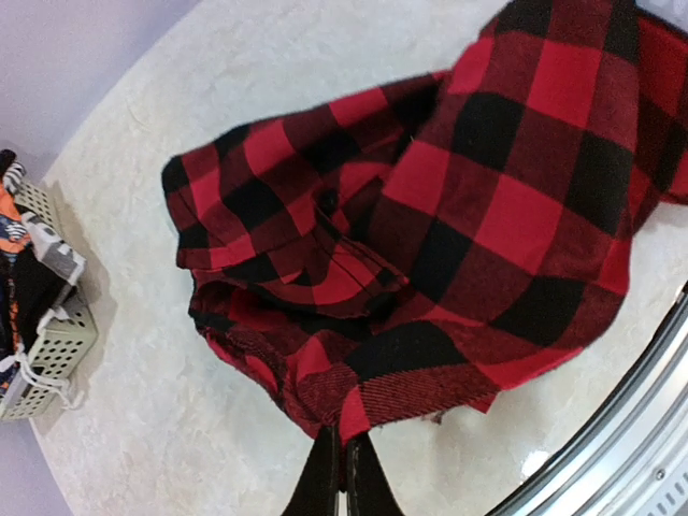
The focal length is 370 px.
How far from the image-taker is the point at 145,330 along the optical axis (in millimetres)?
329

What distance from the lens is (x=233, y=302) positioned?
261 mm

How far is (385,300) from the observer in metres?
0.224

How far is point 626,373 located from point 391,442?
0.627 ft

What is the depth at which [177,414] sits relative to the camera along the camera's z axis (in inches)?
11.74

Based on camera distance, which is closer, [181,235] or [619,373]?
[619,373]

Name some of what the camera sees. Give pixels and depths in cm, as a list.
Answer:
- small white lattice basket [48,354]: 28.7 cm

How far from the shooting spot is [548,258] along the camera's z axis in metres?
0.160

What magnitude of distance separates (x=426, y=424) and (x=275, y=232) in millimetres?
192

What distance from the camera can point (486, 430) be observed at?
0.233 metres

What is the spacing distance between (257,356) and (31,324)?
0.248 metres

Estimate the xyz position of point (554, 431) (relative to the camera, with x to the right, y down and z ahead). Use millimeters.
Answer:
(158, 133, 218)

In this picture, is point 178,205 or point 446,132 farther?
point 178,205

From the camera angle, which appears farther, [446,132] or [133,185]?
[133,185]

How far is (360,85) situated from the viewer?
0.332 metres

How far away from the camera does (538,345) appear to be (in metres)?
0.131

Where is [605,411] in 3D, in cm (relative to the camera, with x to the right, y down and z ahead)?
(20.1, 12.1, 21.0)

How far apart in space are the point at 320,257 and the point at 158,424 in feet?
0.768
